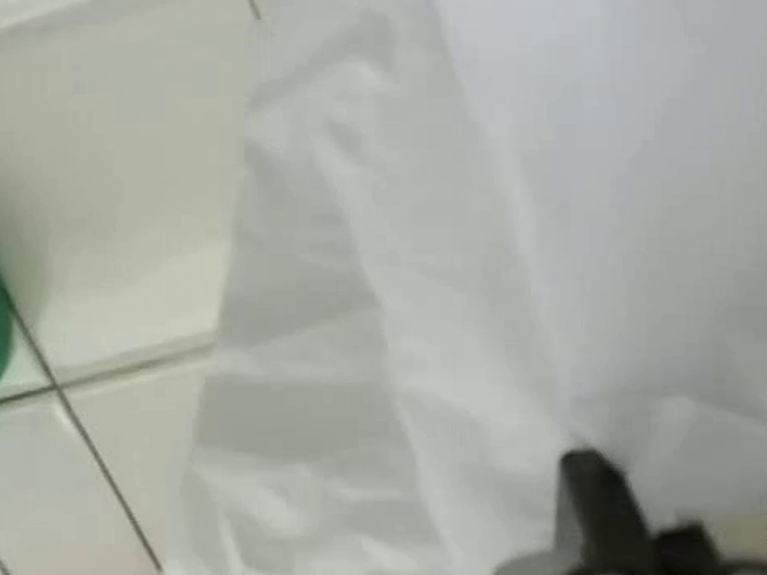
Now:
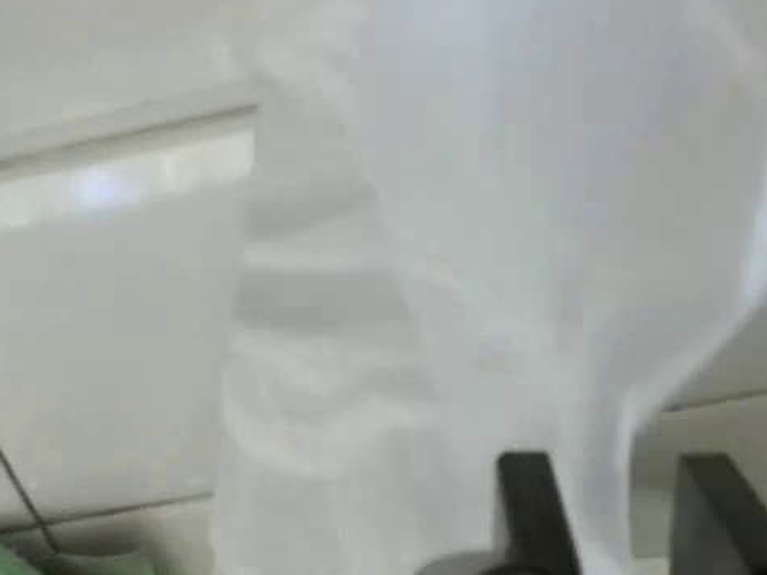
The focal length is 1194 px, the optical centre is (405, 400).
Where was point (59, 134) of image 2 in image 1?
[197, 340]
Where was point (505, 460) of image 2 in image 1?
moved
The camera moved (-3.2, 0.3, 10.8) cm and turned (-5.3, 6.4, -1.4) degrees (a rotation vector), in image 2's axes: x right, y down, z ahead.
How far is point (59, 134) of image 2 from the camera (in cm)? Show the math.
In image 1: (197, 340)
Lens distortion: small
With the camera's turn undone = (197, 340) rotated by (5.3, -6.4, 1.4) degrees = (57, 218)
Parallax in y = 218 - 134 = 84 px
Pixels from centre = 218 - 400 = -182 px
Depth = (focal length * move down - pixels from centre * move ahead) / parallax = (1194 * 0.3 - (-182) * 10.8) / 84 = (358.2 - (-1965.6)) / 84 = 2323.8 / 84 = 27.7 cm
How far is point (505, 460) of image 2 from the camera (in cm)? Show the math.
In image 1: it moved, so can't triangulate
Estimated depth: about 16.6 cm
